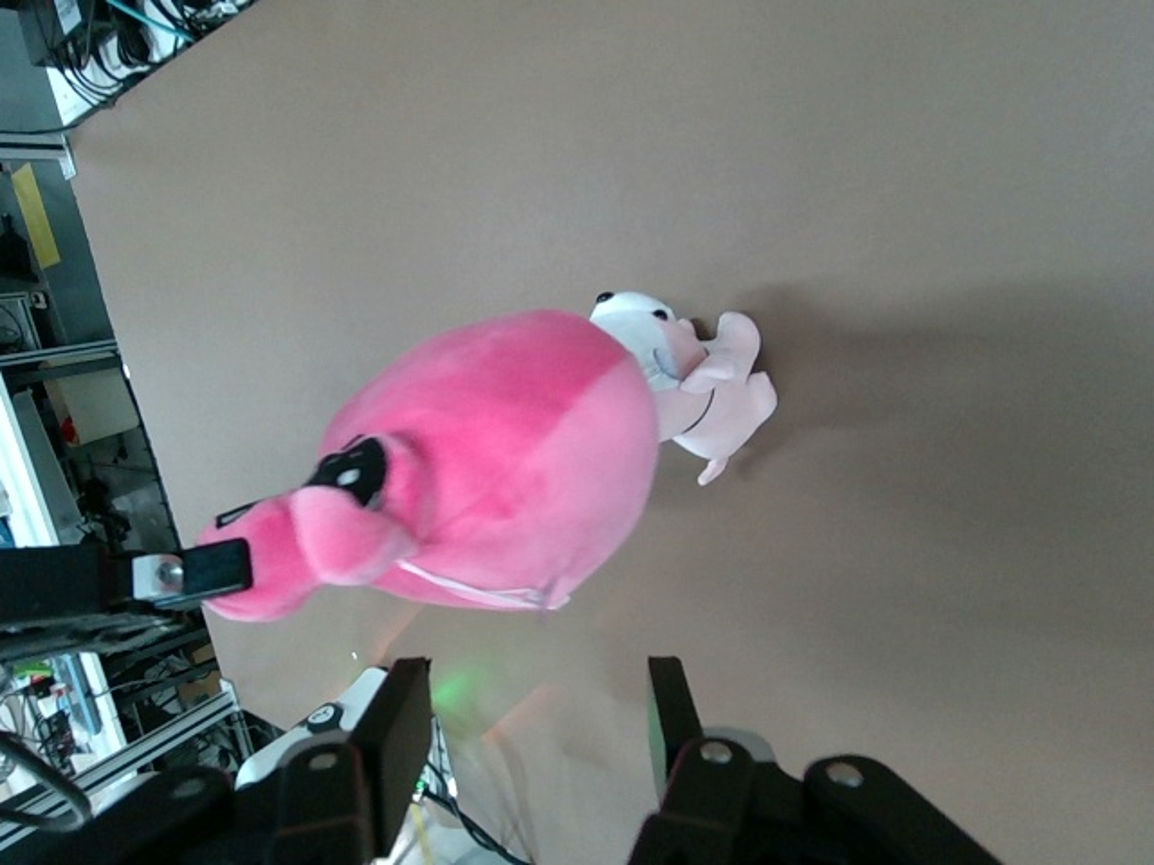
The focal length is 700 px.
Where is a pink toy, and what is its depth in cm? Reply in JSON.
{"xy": [482, 476], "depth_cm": 28.5}
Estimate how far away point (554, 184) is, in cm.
66.4
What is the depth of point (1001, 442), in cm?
49.7
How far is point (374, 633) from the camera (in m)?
1.102
